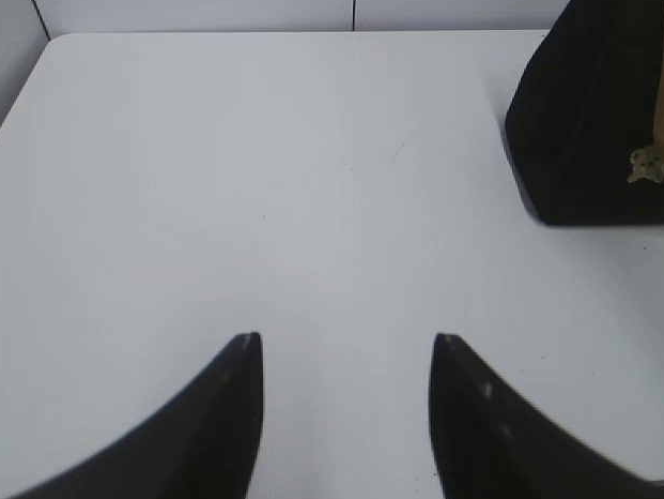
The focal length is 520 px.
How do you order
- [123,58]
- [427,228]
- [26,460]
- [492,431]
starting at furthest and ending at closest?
[123,58] > [427,228] > [26,460] > [492,431]

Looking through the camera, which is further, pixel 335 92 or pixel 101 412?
pixel 335 92

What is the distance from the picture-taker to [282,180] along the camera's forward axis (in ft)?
1.53

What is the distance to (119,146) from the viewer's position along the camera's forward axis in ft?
1.61

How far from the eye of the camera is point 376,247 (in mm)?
418

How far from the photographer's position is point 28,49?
1.932ft

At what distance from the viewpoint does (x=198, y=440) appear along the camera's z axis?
0.255ft

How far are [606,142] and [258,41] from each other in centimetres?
42.3

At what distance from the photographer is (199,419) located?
8.3 centimetres

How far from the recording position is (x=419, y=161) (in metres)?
0.49

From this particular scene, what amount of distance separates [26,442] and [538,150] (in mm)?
410

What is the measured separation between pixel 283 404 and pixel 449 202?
0.746ft

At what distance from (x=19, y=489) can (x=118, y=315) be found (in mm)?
116

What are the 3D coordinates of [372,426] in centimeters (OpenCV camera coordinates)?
(2.5, 10.7, 32.2)

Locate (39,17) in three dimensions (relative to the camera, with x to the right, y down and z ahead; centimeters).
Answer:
(-33.9, -26.8, 61.0)

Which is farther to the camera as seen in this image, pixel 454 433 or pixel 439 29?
pixel 439 29

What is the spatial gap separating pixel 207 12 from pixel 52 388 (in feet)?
1.54

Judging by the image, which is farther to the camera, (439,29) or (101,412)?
(439,29)

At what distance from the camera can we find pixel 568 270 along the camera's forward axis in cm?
40.8

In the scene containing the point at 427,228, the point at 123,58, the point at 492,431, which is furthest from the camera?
the point at 123,58

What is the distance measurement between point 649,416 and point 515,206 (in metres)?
0.19

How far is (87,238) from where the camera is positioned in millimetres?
414

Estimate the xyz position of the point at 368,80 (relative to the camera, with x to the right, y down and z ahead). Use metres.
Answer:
(0.041, -0.188, 0.580)
